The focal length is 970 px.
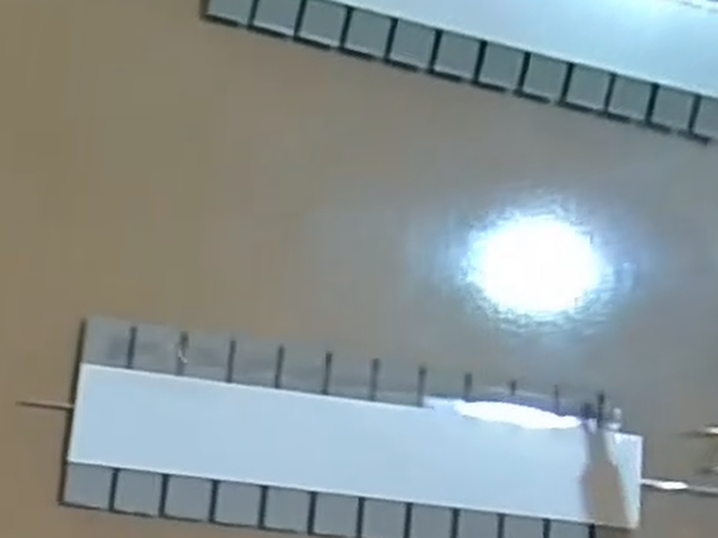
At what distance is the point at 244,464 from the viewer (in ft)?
0.670

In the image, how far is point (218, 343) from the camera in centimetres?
20.7

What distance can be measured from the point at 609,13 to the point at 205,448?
0.448 ft

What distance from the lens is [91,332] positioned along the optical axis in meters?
0.197

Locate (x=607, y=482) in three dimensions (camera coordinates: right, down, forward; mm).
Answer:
(53, 48, 230)

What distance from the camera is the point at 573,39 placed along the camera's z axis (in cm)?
24.4

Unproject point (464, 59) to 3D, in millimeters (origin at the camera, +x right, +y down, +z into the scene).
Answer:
(22, -47, 238)

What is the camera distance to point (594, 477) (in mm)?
230

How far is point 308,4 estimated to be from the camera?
0.226 m

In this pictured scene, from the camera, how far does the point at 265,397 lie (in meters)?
0.208

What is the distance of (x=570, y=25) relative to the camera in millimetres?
243

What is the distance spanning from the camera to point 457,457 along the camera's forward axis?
0.220 meters

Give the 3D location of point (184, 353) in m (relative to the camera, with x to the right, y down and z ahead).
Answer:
(-0.038, 0.018, 0.204)
